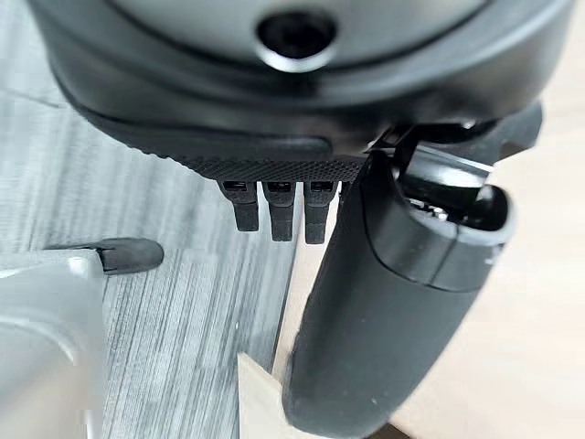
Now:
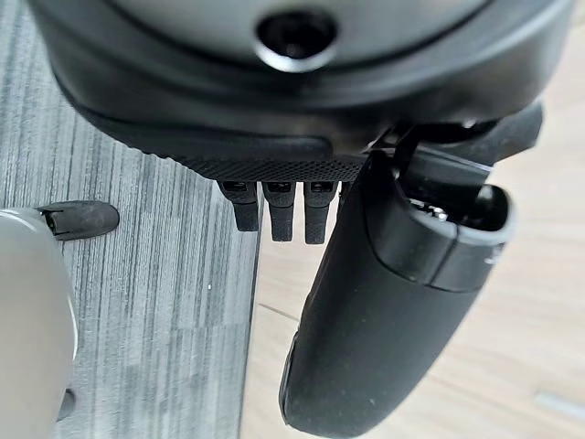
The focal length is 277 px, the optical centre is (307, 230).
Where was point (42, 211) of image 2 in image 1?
[96, 248]
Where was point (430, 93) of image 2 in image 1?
on the gripper
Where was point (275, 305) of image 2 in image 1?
hidden
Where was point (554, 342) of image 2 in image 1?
out of view
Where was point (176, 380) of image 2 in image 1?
[193, 421]
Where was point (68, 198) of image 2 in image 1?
[119, 235]
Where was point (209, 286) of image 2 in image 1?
[237, 325]
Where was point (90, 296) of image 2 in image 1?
[125, 328]
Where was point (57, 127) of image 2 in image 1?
[118, 167]
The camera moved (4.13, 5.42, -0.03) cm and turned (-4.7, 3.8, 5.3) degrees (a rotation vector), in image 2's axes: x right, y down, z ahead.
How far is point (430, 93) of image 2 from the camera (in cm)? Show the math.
Same point in image 1: it moves with the camera, so can't triangulate
Estimated depth: about 4.6 cm
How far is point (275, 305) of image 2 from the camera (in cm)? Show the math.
Same point in image 1: hidden, so can't triangulate
Estimated depth: about 65.2 cm
